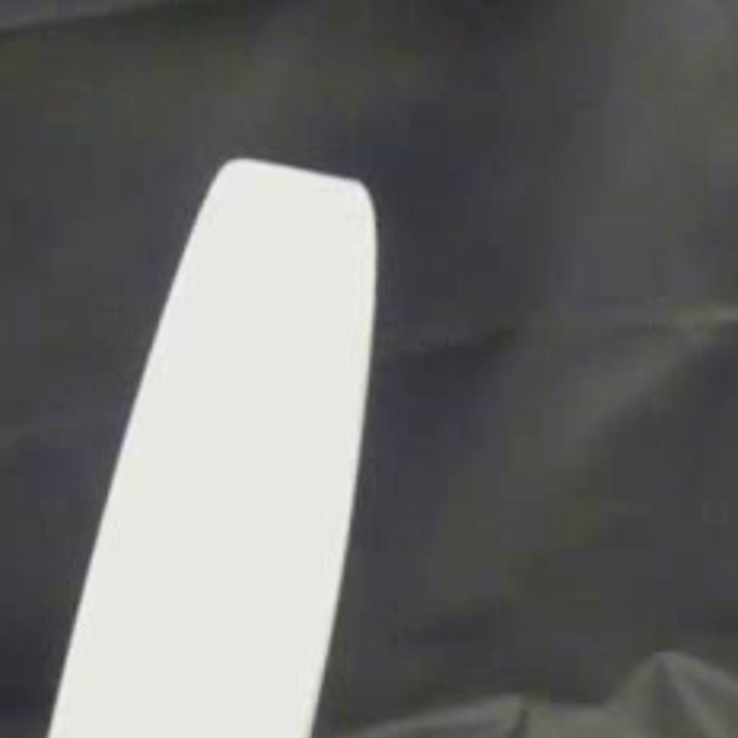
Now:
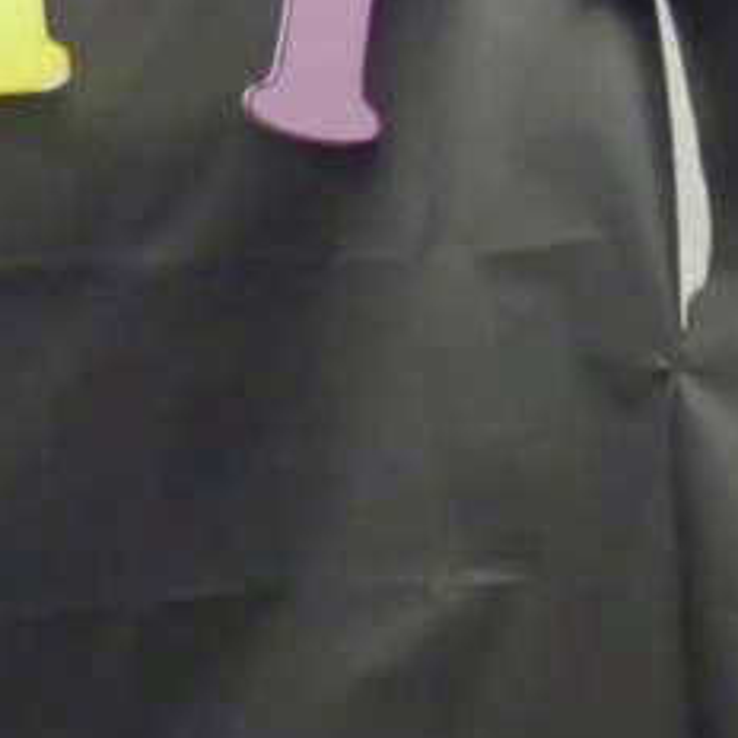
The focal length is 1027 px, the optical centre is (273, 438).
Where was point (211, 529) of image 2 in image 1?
[448, 280]
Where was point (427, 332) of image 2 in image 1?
[666, 55]
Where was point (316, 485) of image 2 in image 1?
[558, 225]
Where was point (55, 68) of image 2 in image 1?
out of view
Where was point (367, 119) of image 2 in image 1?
out of view
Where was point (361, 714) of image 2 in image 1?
[611, 473]
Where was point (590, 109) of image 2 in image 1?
out of view
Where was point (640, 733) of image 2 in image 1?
out of view
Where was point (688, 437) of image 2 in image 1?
out of view
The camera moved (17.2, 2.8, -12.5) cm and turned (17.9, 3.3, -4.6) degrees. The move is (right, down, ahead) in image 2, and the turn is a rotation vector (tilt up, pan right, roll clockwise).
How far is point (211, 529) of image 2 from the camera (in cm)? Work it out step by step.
Same point in image 1: (448, 280)
Lens distortion: too large to triangulate
Depth by eye ≈ 106.0 cm
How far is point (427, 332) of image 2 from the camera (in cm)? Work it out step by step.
Same point in image 1: (666, 55)
Lens distortion: too large to triangulate
Depth by eye ≈ 106.4 cm
